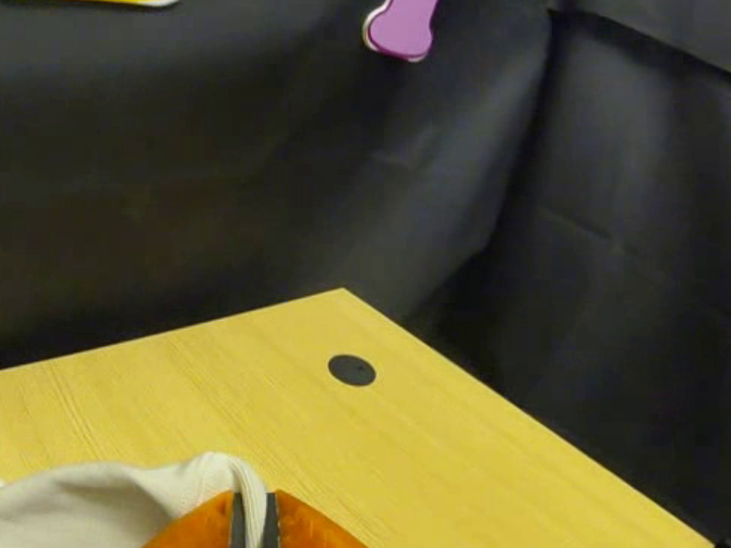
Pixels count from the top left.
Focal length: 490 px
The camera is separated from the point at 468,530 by 0.33 meters.
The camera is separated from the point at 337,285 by 0.67 meters.
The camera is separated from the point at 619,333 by 0.78 meters.
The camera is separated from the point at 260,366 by 0.46 meters.
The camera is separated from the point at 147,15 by 0.29 meters.
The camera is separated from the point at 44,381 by 0.33 meters.
